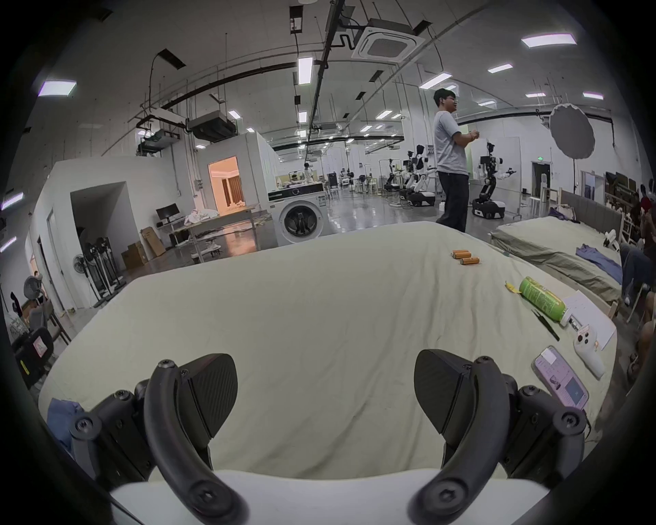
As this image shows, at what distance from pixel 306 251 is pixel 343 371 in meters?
0.61

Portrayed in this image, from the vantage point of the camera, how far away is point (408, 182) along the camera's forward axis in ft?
16.64

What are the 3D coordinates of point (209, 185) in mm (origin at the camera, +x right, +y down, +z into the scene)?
(-4215, -2756, 5713)

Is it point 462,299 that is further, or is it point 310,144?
point 310,144

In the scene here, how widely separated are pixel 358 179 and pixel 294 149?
295.3 cm

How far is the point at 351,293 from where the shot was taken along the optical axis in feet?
1.66

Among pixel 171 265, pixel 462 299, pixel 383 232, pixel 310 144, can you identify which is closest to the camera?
pixel 462 299

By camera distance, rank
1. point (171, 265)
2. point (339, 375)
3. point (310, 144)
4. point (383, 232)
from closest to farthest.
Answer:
point (339, 375)
point (383, 232)
point (171, 265)
point (310, 144)

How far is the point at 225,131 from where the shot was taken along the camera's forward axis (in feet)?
15.13

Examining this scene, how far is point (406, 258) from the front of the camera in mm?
644

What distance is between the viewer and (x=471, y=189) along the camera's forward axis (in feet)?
12.71

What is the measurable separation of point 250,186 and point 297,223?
16.388 ft

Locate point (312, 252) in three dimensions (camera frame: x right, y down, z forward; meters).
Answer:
(-0.070, -0.046, 0.830)

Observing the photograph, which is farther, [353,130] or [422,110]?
[353,130]

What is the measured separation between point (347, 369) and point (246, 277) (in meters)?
0.54

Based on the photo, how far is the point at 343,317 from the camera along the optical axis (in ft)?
1.40

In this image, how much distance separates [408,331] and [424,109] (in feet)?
25.74

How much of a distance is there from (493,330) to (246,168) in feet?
23.46

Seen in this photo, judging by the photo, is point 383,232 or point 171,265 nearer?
point 383,232

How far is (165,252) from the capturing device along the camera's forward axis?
4.35 meters

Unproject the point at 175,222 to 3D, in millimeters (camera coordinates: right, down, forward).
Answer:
(-4549, -1215, 4549)

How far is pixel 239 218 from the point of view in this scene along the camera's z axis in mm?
1863

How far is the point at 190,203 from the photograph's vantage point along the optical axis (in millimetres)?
5162
